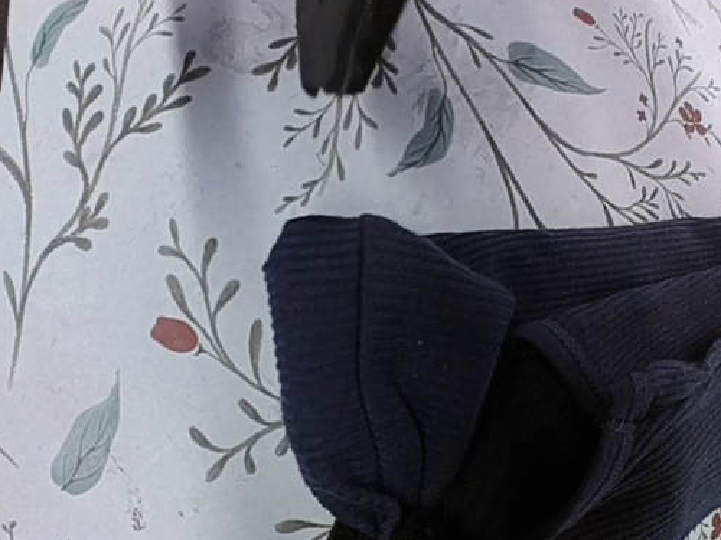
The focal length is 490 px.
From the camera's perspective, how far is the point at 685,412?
85 mm

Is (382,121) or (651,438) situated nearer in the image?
(651,438)

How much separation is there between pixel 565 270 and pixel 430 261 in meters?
0.039

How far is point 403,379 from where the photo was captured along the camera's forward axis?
0.083 metres

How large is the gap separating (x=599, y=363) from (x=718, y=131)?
0.112 m

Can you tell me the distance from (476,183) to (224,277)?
0.207 ft

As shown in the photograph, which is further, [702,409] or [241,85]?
[241,85]

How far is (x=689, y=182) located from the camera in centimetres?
12.9

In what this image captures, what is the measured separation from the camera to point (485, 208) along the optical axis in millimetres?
116

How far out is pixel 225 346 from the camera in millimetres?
102

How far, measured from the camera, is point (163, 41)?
109 millimetres

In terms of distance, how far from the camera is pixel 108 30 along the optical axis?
0.107 metres

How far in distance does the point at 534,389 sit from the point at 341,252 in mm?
46

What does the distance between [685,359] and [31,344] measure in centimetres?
14.9

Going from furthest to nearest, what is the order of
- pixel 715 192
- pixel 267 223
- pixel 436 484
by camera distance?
pixel 715 192 > pixel 267 223 > pixel 436 484

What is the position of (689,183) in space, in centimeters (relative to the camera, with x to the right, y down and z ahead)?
(10.3, -2.8, 12.9)

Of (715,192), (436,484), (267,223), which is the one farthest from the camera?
(715,192)

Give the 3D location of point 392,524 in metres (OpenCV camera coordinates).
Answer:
(0.006, 0.045, 0.079)

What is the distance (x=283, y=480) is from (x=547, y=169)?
100 mm

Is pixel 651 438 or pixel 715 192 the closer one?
pixel 651 438

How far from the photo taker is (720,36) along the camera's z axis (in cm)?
14.4

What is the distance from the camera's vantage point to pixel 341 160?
11.1 centimetres

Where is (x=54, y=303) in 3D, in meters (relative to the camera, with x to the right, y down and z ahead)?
(-0.070, 0.007, 0.097)
